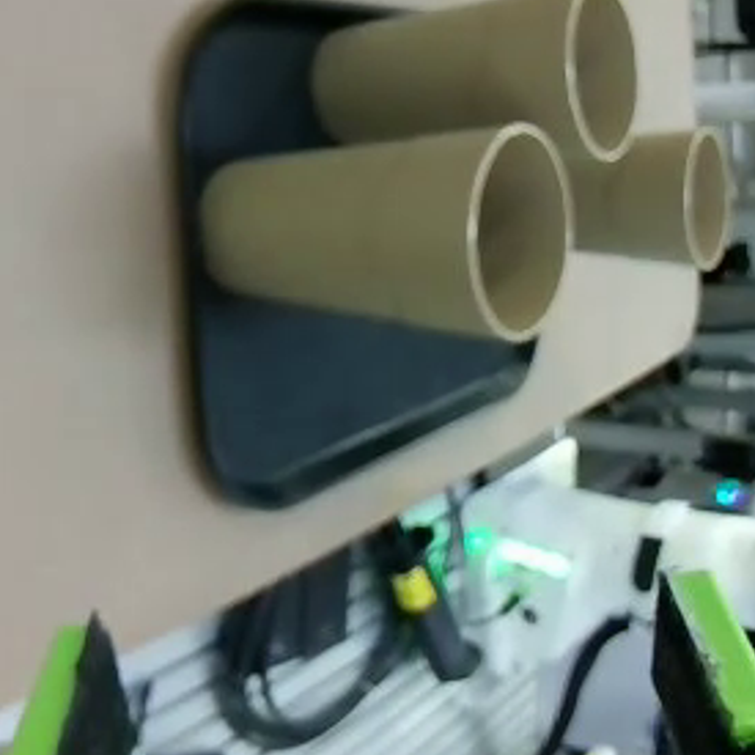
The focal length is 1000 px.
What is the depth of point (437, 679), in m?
0.87
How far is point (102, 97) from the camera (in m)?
0.43
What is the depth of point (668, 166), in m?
0.55
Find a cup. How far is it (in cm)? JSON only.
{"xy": [440, 231], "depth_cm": 37.0}
